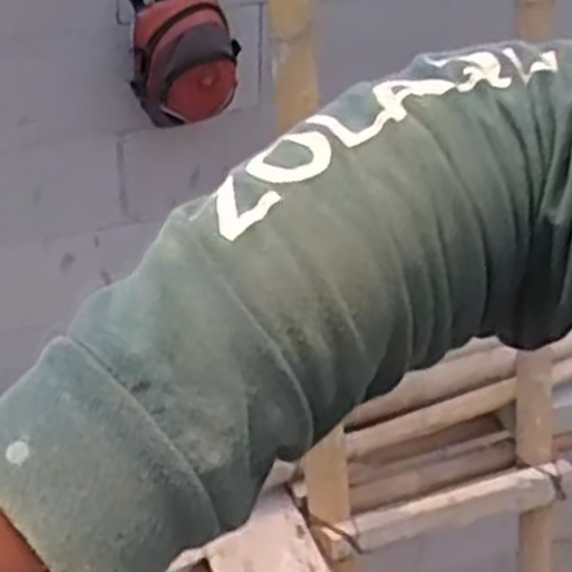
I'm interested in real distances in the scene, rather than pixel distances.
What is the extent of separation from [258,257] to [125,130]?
1.562m

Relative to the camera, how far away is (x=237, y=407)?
0.265 metres

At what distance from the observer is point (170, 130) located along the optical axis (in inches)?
70.98

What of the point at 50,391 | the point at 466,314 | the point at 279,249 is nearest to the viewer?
the point at 50,391

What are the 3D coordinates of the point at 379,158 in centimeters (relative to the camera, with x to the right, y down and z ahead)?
(2.7, -3.8, 30.0)

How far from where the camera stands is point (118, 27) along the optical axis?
1629 mm

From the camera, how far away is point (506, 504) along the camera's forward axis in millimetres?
1798

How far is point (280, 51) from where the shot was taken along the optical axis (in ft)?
4.695

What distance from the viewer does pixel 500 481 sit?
1757 millimetres

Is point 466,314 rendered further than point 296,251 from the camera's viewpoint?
Yes

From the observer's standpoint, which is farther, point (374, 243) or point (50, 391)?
point (374, 243)

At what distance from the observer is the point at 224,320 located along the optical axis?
267mm

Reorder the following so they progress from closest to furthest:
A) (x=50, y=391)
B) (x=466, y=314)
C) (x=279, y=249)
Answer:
1. (x=50, y=391)
2. (x=279, y=249)
3. (x=466, y=314)

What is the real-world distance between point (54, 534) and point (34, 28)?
1481 mm

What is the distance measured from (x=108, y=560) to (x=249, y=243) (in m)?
0.095

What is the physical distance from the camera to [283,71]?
4.673 ft

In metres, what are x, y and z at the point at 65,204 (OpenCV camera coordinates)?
(-0.420, -0.154, 1.839)

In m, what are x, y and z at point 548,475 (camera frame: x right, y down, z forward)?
(0.429, 0.314, 1.770)

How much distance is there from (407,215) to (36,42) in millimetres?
1449

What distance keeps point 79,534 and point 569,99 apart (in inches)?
7.51

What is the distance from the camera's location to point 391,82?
32.8cm

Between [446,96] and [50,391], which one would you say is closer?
[50,391]

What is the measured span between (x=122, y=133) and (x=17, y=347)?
1.654 feet
